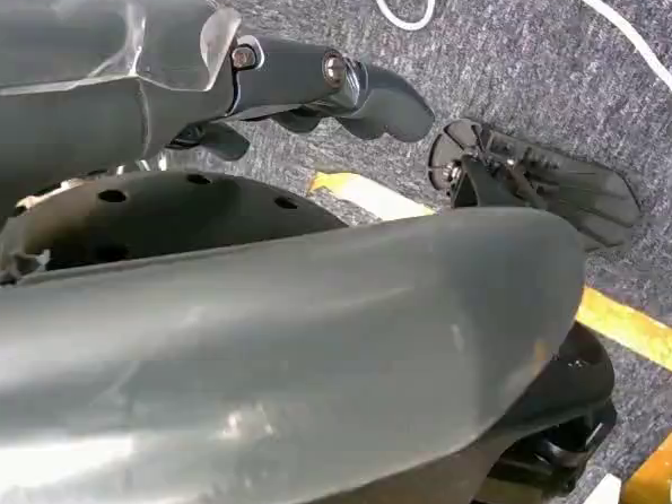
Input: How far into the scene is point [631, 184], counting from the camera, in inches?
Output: 20.8
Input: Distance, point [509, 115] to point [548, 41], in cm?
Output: 8.5
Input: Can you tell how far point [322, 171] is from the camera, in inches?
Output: 29.9
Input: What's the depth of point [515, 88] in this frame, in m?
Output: 0.568
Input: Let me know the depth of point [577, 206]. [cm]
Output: 55.2
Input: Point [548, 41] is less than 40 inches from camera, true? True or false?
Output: True
